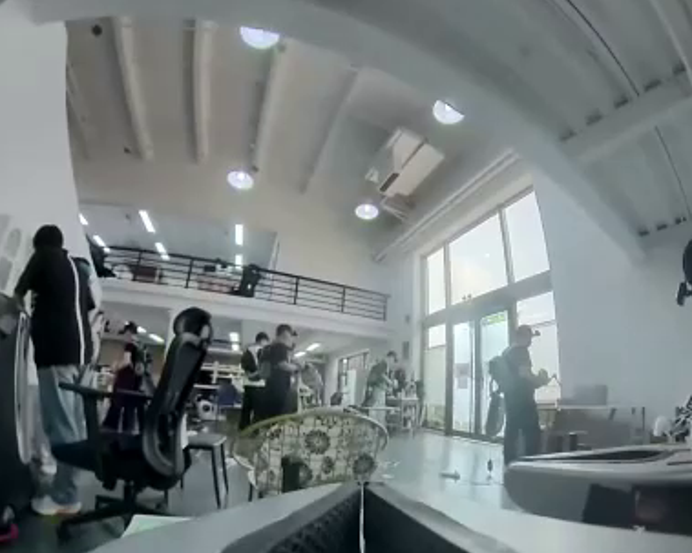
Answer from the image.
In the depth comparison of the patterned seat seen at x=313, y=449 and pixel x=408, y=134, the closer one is the patterned seat seen at x=313, y=449.
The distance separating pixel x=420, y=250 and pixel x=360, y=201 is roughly 1.88 metres.
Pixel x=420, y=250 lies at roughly 6.53 metres from the camera.
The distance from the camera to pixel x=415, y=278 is 6.35 metres.
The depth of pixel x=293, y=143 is 5.72 metres.
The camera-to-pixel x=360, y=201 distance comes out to 6.85 metres.
